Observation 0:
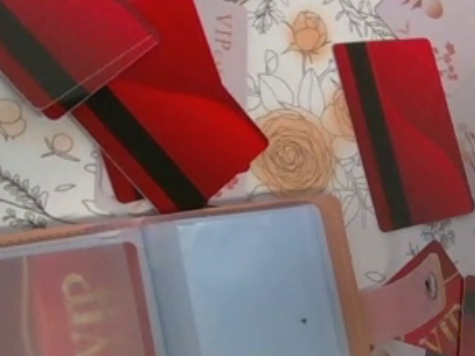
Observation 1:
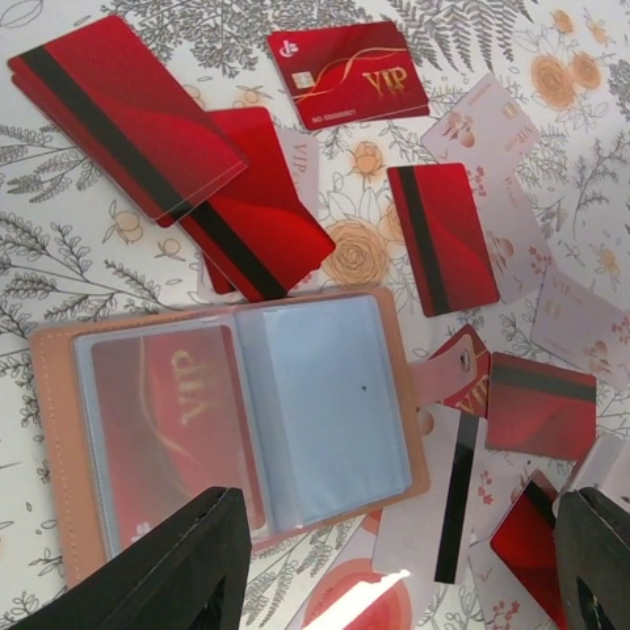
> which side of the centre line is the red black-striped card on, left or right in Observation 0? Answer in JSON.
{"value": "right"}
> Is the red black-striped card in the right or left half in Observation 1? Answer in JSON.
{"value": "right"}
